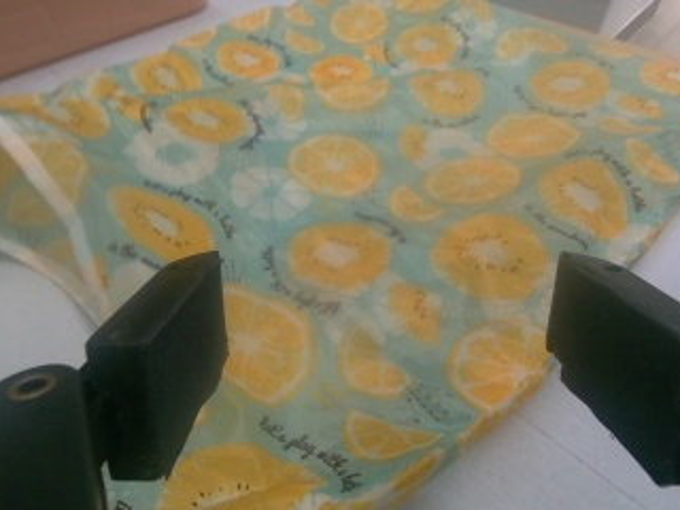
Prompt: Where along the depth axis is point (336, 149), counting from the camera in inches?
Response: 10.5in

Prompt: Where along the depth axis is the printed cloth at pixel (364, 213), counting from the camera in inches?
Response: 9.2in

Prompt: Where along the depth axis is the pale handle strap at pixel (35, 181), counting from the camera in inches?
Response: 7.6in

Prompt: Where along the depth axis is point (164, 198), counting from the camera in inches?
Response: 8.6in

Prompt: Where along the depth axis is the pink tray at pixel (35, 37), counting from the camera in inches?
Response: 13.7in

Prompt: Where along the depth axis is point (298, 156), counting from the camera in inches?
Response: 10.3in

